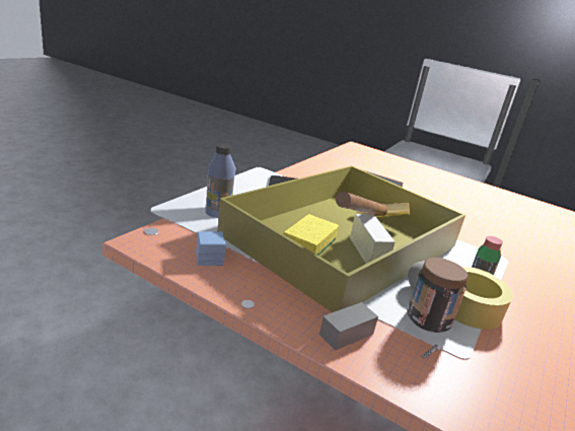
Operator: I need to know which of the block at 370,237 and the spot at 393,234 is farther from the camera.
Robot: The spot at 393,234
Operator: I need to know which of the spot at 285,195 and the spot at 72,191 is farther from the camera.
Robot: The spot at 72,191
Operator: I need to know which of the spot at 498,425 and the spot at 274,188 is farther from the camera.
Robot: The spot at 274,188
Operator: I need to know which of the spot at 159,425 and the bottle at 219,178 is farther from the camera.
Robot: The spot at 159,425
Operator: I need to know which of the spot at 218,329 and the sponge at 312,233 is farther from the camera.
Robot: The spot at 218,329
